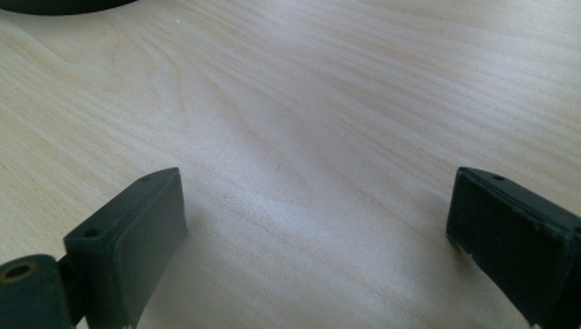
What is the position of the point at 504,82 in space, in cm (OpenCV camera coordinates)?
(9.0, -3.4, 12.4)

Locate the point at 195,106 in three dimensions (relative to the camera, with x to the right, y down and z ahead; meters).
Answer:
(-0.039, -0.024, 0.121)

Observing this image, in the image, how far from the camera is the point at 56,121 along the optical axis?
0.119 metres

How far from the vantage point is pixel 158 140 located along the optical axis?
4.50 inches

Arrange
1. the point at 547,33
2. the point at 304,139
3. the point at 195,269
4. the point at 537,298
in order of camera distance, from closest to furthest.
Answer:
the point at 537,298
the point at 195,269
the point at 304,139
the point at 547,33

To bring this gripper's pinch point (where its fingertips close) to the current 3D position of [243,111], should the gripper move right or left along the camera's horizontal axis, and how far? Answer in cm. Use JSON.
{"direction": "left", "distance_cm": 2.8}

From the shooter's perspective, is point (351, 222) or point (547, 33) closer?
point (351, 222)

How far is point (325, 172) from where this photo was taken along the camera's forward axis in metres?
0.107

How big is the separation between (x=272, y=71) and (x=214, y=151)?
44mm

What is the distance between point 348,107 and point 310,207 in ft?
0.147

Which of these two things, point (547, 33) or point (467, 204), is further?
point (547, 33)

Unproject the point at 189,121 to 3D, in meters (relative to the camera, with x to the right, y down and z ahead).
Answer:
(-0.040, -0.017, 0.118)

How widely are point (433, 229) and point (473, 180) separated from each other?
0.091 feet

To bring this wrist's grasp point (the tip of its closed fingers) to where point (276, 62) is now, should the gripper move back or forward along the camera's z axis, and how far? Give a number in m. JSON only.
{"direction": "forward", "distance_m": 0.019}

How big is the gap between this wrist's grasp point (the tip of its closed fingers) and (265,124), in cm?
2.9

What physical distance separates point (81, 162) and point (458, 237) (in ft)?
0.431

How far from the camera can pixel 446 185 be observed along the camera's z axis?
10.4 centimetres

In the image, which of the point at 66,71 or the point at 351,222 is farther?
the point at 66,71

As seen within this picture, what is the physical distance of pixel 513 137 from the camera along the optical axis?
0.367 ft

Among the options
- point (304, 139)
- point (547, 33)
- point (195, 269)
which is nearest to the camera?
point (195, 269)

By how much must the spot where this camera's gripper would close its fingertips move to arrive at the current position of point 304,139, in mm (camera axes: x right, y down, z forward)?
(-3, -16, 1)

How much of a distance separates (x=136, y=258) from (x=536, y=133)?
0.457 feet

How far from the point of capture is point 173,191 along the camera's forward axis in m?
0.079

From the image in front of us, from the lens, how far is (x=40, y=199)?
104mm

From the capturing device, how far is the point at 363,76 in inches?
4.98

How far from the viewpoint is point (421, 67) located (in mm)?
128

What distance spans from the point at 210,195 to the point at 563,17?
0.591 ft
